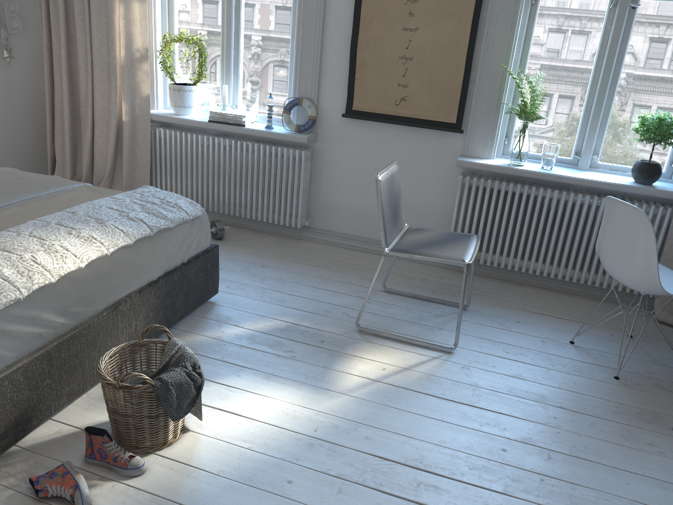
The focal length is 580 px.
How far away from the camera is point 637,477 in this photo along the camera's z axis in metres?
2.12

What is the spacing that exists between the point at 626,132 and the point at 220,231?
2.62m

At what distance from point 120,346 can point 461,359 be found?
1.55 meters

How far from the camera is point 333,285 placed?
11.4 ft

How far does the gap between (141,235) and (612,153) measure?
275cm

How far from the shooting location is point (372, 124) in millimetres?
3789

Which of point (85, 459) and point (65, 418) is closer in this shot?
point (85, 459)

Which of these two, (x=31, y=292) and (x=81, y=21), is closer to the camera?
(x=31, y=292)

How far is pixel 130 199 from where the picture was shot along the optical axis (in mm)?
2713

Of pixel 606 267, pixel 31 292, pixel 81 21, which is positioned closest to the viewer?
pixel 31 292

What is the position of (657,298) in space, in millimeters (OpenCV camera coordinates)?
(1862, 203, 3381)

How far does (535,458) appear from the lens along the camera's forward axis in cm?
217

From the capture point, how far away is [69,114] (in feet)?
13.6

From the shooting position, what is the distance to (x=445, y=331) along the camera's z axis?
9.99 ft

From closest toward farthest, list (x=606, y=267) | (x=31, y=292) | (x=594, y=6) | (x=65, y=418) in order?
1. (x=31, y=292)
2. (x=65, y=418)
3. (x=606, y=267)
4. (x=594, y=6)

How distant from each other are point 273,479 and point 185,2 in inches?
134

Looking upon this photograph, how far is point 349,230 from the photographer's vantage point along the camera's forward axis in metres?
4.09

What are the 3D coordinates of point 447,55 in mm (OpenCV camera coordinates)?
(659, -1236, 3470)

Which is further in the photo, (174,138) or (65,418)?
(174,138)

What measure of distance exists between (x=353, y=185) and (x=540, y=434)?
2.17 meters

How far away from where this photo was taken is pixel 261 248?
393cm

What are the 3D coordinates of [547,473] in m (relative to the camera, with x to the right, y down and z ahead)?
(0.76, 0.76, 2.10)

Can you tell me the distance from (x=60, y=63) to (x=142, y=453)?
312cm
